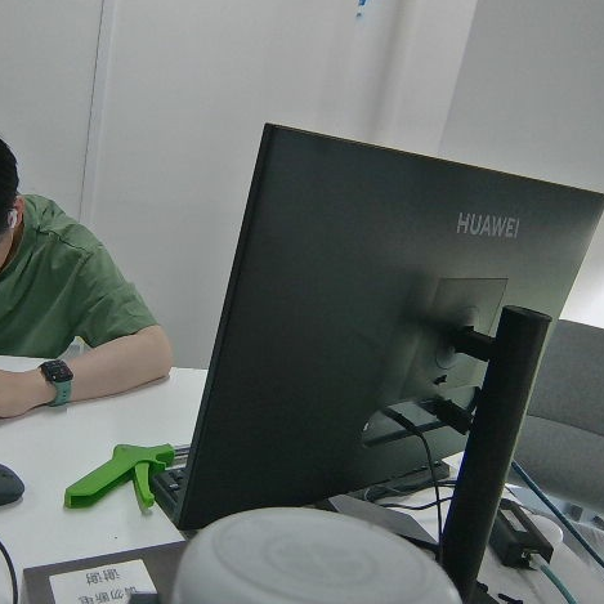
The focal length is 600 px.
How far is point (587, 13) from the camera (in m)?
1.67
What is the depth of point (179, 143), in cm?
217.7
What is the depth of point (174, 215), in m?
2.25
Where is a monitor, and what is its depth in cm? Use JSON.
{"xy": [374, 250], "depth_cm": 45.9}
